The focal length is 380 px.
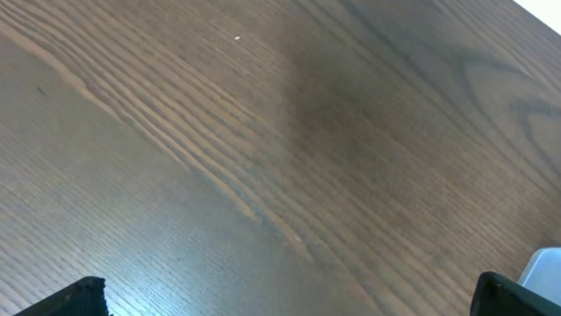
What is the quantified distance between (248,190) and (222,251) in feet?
0.194

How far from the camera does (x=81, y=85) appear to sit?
35.0cm

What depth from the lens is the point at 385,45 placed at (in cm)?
38.8

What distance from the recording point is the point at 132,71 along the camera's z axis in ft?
1.170

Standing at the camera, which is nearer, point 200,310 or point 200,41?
point 200,310

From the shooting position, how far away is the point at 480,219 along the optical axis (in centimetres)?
37.1

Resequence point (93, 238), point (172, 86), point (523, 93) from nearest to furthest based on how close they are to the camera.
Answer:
point (93, 238)
point (172, 86)
point (523, 93)

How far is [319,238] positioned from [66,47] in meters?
0.294

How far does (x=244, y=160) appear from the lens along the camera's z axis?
0.355m

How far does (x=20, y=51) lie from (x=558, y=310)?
42.1cm

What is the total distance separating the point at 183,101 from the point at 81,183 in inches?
4.51

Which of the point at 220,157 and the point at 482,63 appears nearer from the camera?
the point at 220,157

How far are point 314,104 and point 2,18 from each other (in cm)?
30.0

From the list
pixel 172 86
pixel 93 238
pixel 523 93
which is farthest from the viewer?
pixel 523 93

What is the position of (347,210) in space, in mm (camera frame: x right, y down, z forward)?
(62, 49, 358)

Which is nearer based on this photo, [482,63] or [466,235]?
[466,235]

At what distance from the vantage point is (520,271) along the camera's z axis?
0.367 meters

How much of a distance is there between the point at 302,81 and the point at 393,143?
107 millimetres

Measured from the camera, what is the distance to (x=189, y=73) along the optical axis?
362 millimetres

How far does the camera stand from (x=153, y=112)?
353 mm

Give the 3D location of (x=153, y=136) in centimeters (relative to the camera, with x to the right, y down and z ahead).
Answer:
(-11.6, -2.0, 35.0)

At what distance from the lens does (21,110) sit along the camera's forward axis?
1.117 ft

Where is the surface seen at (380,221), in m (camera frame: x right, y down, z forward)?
(0.094, 0.059, 0.360)
